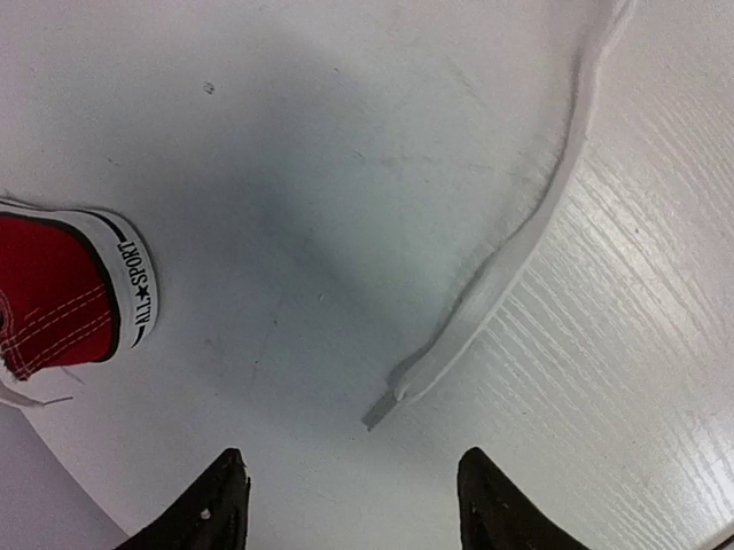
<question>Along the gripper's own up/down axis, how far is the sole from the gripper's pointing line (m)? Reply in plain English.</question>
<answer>It's 0.036 m up.</answer>
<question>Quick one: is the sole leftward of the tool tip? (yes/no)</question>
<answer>Yes</answer>
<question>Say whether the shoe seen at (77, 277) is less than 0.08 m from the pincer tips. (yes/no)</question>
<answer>No</answer>
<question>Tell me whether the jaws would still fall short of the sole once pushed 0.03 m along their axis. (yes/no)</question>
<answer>Yes</answer>
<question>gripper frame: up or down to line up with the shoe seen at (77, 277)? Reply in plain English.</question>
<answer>You'd move up.</answer>
